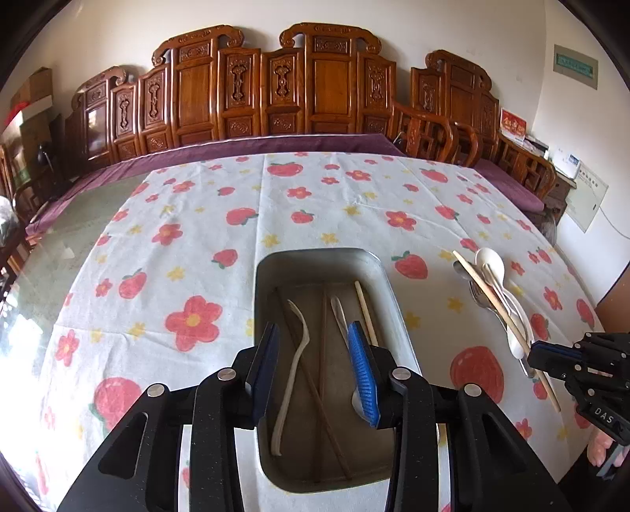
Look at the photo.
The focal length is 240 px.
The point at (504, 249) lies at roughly 35.5 cm from the camera.
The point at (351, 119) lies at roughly 107.7 cm from the camera.
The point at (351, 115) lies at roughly 106.2 cm from the camera.
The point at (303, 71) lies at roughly 91.3 cm from the camera.
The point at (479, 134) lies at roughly 65.4 cm from the camera.
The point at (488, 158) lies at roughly 119.5 cm from the camera.
